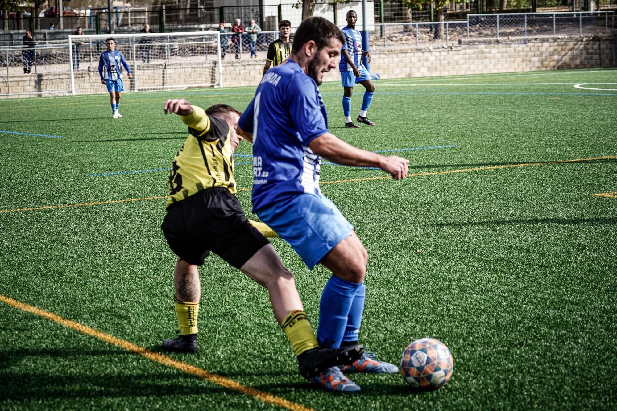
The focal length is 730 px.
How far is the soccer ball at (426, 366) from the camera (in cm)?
351.6
